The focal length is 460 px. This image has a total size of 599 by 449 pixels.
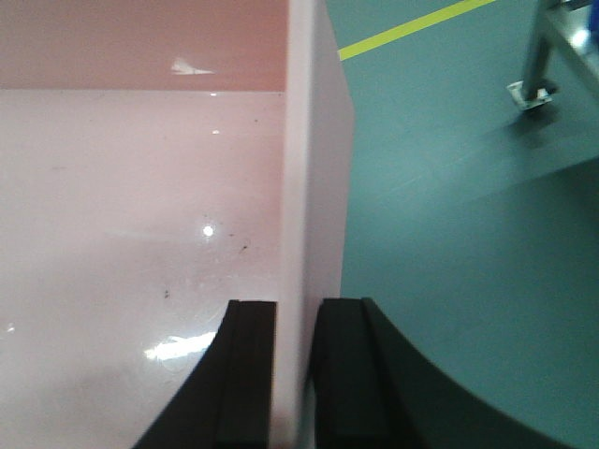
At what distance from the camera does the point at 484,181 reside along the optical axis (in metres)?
1.317

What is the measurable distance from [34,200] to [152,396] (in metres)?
0.120

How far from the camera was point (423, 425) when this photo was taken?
66 mm

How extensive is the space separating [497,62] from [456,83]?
0.147 m

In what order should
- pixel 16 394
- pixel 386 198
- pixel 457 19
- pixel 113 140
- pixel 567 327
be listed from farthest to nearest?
1. pixel 457 19
2. pixel 386 198
3. pixel 567 327
4. pixel 113 140
5. pixel 16 394

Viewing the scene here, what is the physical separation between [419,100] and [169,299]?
1.387 meters

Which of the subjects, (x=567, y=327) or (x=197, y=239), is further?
(x=567, y=327)

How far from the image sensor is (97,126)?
262 millimetres

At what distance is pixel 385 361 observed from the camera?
8.7 centimetres

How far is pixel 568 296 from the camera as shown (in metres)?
1.118

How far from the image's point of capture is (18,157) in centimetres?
24.8

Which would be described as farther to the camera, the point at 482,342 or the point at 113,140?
the point at 482,342

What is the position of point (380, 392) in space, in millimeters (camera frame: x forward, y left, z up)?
(84, -15, -33)

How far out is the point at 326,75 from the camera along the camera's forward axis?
13.5 cm

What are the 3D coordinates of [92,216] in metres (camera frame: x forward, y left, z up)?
(0.253, 0.112, -0.004)

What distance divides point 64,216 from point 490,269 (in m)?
1.141

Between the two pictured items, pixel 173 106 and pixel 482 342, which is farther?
pixel 482 342

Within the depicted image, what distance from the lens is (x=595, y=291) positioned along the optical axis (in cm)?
110.5

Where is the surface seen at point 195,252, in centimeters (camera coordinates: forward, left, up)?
(25.1, 5.6, -2.3)

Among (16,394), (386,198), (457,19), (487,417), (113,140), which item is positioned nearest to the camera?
(487,417)

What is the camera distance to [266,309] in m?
0.105

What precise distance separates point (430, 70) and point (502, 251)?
2.167 feet

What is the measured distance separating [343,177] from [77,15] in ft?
0.491
